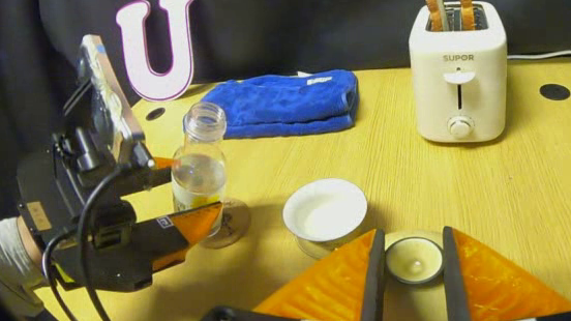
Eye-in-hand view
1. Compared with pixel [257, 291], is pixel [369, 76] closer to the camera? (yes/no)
No.
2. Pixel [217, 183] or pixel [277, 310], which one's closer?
Pixel [277, 310].
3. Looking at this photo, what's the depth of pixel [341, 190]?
13.7 inches.
